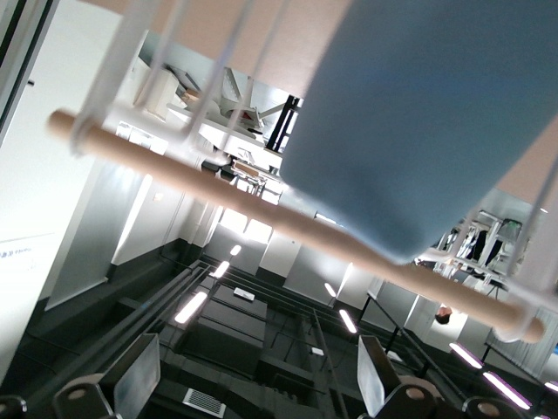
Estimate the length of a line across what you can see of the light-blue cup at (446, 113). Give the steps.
Physical size ≈ 7.2 cm
Edge pixels: (328, 50), (521, 154)
Size in the image = √((521 − 328)² + (154 − 50)²) = 219 px
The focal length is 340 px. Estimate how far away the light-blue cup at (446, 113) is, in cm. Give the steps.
Distance = focal length × physical size / size in the image = 340 × 7.2 / 219 = 11.2 cm
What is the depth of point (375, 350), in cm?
13.3
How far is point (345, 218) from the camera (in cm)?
12.6
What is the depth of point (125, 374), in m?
0.118
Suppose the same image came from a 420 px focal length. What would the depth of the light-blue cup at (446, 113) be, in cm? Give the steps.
Distance = focal length × physical size / size in the image = 420 × 7.2 / 219 = 13.8 cm
